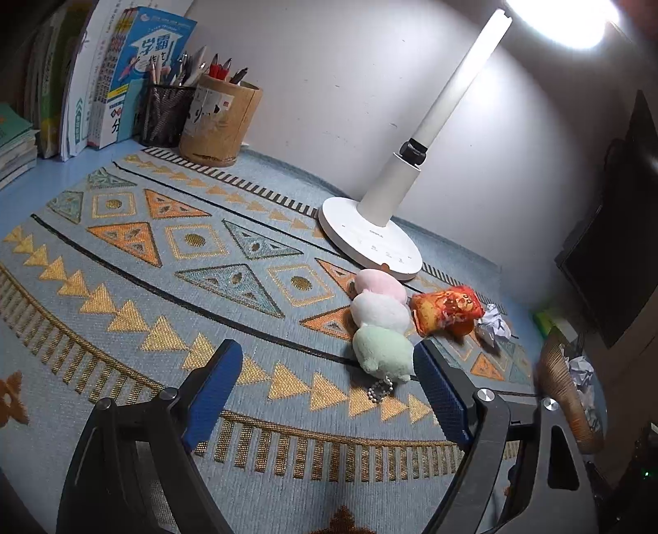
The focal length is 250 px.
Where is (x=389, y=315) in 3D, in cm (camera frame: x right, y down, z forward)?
(5.0, 3.2, 19.2)

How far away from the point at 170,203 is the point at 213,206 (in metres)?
0.047

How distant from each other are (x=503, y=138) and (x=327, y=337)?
0.435 m

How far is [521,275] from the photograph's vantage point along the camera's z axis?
0.475m

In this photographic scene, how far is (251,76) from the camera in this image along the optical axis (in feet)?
0.938

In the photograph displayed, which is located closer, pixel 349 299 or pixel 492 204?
pixel 349 299

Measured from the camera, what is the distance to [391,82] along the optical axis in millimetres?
286

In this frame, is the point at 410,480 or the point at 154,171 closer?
the point at 410,480

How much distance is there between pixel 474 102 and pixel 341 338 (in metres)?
0.406

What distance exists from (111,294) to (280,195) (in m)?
0.245

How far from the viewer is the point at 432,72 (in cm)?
26.5

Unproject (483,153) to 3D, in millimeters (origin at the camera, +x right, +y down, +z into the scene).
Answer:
(267, -207, 334)

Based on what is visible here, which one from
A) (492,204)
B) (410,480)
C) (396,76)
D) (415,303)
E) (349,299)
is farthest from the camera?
(492,204)

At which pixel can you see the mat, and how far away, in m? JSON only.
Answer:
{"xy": [165, 263], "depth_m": 0.161}

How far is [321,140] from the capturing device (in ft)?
1.153

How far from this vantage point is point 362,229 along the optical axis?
0.315 metres

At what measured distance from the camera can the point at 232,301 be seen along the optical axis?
17.0 cm

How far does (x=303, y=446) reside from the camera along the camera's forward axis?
0.117 metres
